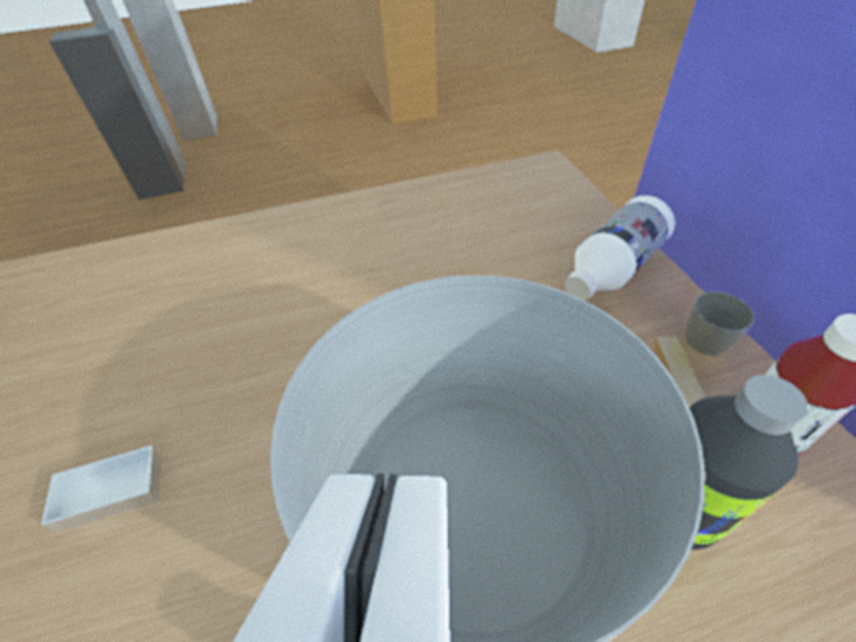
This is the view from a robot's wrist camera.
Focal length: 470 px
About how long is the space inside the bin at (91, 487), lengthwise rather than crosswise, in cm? 7.4cm
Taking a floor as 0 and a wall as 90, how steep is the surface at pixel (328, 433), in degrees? 77 degrees
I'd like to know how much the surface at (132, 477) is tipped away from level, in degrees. 0 degrees
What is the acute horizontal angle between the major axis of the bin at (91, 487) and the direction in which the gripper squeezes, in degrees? 20 degrees
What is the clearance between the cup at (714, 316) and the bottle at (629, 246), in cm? 6.7cm
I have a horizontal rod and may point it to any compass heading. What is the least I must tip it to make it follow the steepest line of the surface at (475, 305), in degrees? 87 degrees
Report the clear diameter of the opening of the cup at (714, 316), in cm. 4.9cm
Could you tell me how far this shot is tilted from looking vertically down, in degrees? 43 degrees
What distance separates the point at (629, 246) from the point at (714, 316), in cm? 10.9cm
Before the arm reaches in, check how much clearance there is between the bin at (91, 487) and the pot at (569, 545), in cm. 15.1cm
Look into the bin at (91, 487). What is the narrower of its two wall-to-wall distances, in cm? 3.9cm
